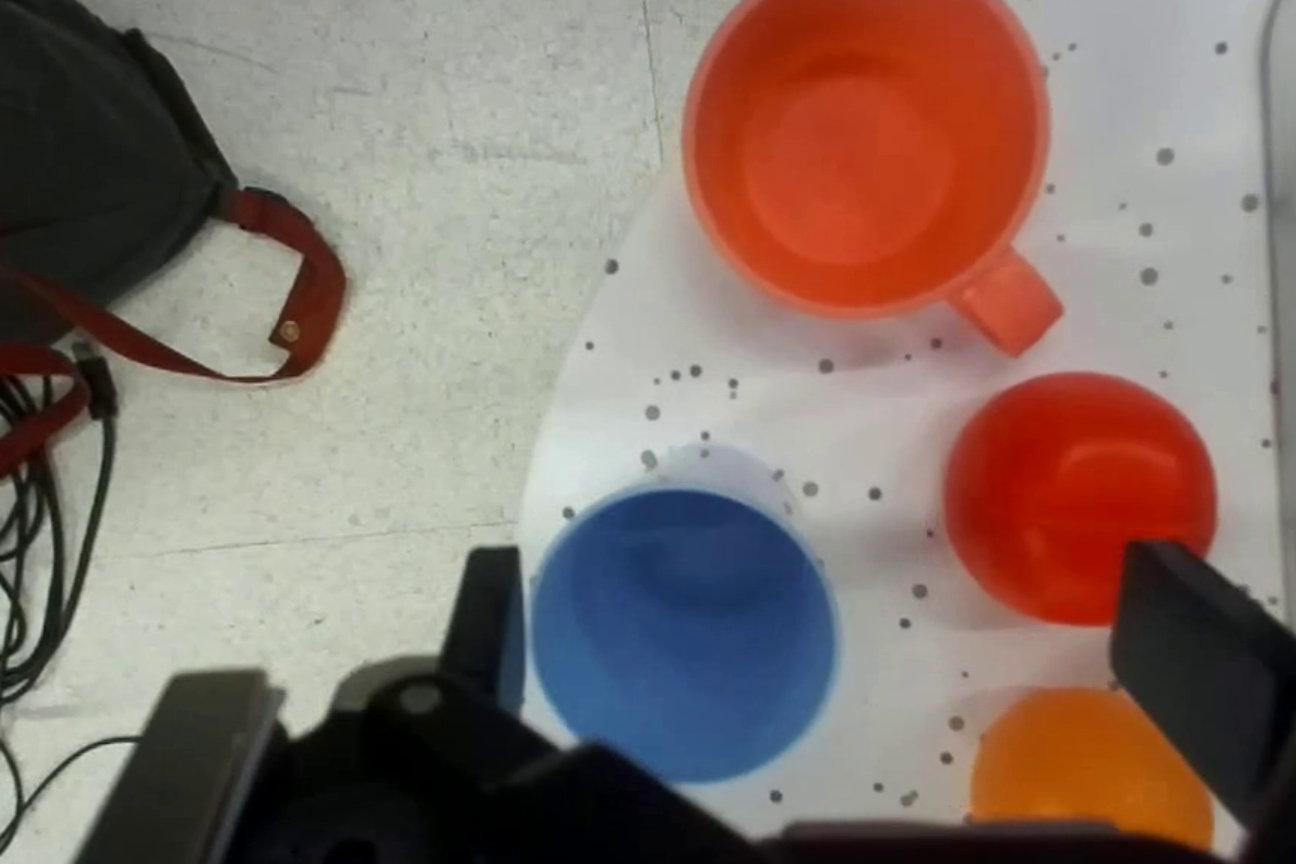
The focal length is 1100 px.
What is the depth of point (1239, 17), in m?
0.201
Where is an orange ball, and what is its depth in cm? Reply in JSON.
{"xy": [1088, 764], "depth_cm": 19.9}
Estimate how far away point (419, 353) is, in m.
0.804
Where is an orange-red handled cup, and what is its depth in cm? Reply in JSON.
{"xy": [866, 135], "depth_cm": 21.2}
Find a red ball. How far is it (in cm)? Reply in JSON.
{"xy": [1082, 497], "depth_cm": 18.5}
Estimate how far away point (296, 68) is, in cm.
78.5
